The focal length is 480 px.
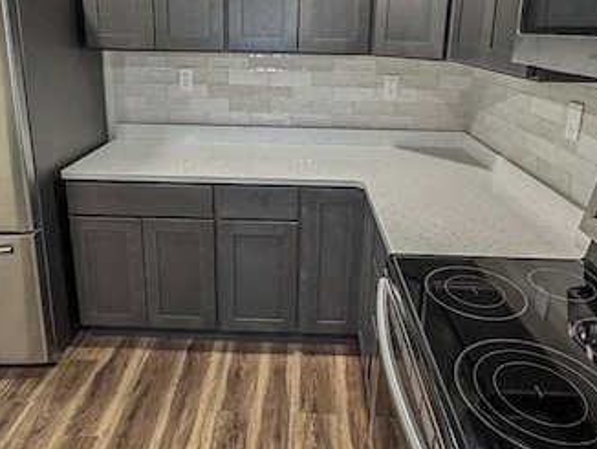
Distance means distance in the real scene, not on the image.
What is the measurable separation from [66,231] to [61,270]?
178mm

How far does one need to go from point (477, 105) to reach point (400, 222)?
3.81ft

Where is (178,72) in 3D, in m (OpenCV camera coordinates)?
(-0.67, -0.85, 2.53)

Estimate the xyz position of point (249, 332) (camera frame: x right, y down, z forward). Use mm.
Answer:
(-244, 505, 2472)

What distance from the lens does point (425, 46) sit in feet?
6.63

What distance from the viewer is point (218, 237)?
2.24m

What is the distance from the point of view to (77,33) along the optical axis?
2.16 m

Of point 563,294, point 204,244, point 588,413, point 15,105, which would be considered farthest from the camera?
point 204,244

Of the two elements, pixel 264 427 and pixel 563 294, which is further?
pixel 264 427

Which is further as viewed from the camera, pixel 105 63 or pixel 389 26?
pixel 105 63

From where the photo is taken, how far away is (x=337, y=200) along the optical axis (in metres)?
2.16

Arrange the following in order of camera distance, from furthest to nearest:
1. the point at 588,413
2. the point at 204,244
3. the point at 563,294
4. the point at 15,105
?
the point at 204,244 → the point at 15,105 → the point at 563,294 → the point at 588,413

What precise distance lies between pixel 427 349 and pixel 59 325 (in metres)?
1.90

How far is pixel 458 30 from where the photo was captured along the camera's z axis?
6.04 feet

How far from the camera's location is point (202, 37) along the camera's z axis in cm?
219

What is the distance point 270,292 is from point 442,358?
1.41 meters

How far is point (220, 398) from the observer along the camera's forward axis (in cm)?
220

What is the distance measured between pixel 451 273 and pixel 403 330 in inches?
10.2

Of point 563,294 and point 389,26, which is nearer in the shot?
point 563,294

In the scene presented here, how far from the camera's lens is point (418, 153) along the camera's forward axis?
8.25 feet

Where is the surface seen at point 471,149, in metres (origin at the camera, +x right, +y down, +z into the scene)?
(0.90, -0.41, 2.49)

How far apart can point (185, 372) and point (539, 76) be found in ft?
6.25

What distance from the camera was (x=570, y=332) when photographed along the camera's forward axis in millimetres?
1134
